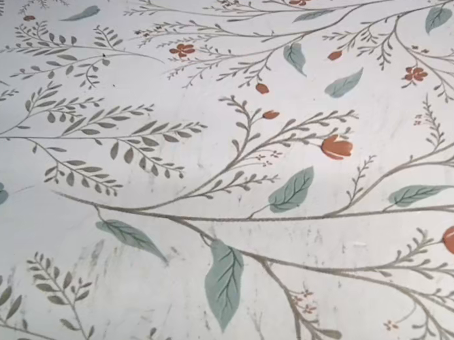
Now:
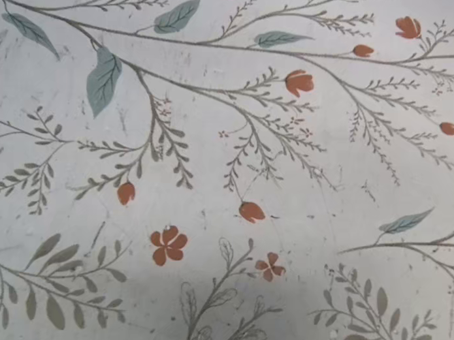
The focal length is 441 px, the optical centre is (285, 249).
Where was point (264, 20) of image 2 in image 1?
[393, 176]
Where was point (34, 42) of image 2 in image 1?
[137, 249]
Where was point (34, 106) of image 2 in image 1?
[147, 329]
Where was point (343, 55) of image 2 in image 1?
out of view
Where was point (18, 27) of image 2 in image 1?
[116, 235]
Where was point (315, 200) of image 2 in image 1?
out of view
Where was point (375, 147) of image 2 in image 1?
out of view
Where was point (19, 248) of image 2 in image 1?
out of view
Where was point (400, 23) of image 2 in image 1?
out of view
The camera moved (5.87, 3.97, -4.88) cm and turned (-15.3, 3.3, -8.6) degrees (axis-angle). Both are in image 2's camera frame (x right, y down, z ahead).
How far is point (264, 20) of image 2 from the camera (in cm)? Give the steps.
Match in image 1: (393, 176)
Lens distortion: small, but non-square pixels can throw off triangulation
Depth by eye ~ 24.3 cm
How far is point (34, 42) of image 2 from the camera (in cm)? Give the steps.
Match in image 1: (137, 249)
Lens distortion: small, but non-square pixels can throw off triangulation
Depth by eye ~ 22.6 cm
